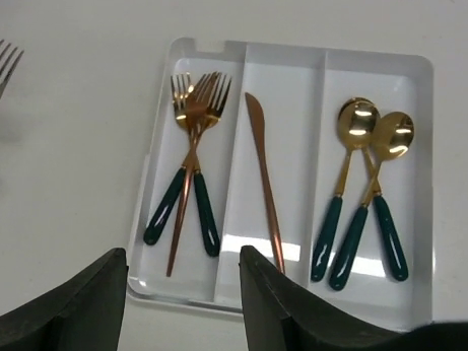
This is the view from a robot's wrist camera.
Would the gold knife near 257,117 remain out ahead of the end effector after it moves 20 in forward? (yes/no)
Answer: no
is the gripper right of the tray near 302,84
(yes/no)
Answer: no
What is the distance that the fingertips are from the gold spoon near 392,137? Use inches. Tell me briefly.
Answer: Around 12.1 in to the gold spoon near 392,137.
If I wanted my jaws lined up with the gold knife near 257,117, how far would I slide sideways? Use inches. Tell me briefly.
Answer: Maybe 2.7 in to the right.
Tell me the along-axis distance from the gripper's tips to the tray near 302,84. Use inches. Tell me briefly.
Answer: Estimated 11.4 in.
